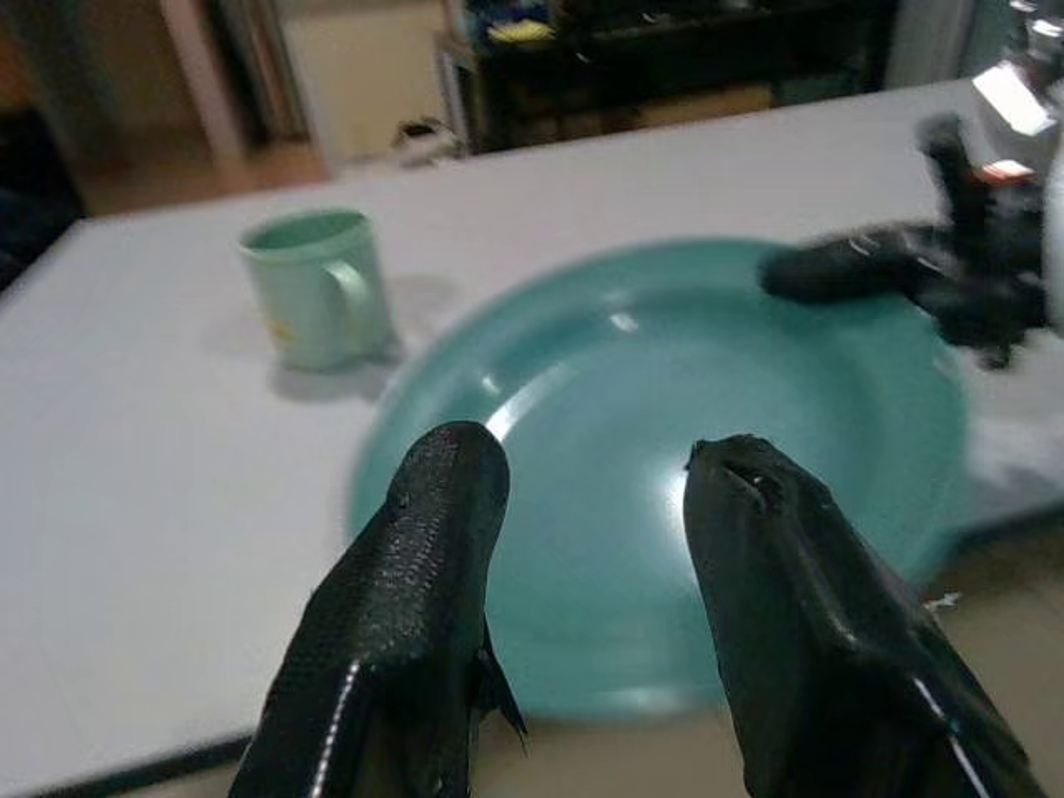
If the camera pans steadily, which direction, right or left, keeps the mug in view the longest?
Answer: left
Which half of the photo would you search to find the mug, right or left?
Answer: left
